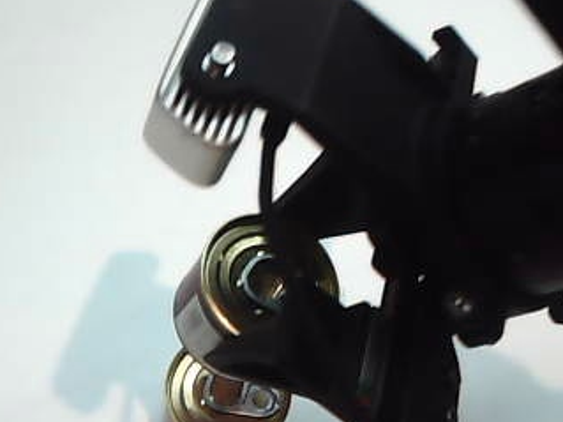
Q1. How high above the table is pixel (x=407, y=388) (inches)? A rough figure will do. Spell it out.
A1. Seven inches

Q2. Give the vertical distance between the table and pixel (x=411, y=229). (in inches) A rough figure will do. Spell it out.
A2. Eight inches

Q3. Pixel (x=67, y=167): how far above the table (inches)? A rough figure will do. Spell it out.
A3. Zero inches

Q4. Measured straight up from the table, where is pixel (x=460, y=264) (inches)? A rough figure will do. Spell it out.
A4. Eight inches

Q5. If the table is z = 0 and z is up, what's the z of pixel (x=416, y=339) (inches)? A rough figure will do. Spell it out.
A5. Seven inches

